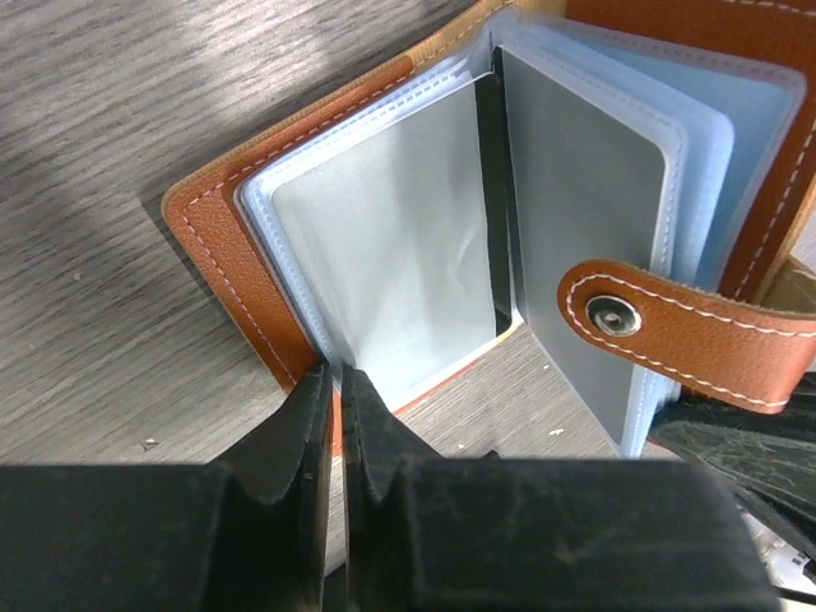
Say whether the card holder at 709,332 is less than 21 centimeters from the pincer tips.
yes
